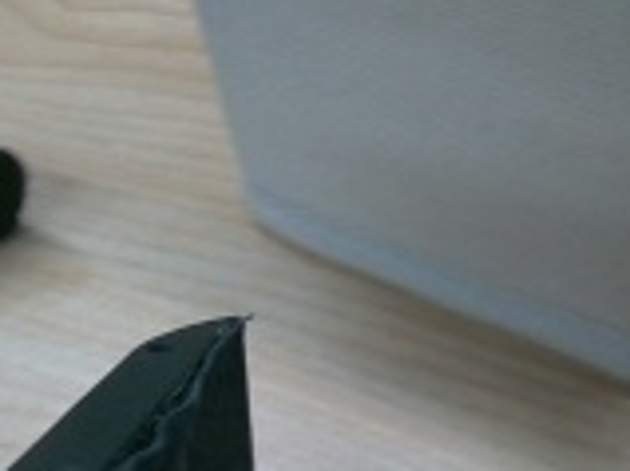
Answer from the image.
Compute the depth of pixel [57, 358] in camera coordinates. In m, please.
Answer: 0.173 m
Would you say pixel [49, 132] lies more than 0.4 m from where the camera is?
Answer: No
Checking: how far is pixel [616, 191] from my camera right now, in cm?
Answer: 12.2 cm
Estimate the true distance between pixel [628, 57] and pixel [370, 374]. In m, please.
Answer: 0.078 m
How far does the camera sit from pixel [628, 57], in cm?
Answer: 10.6 cm
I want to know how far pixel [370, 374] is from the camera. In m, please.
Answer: 0.160 m
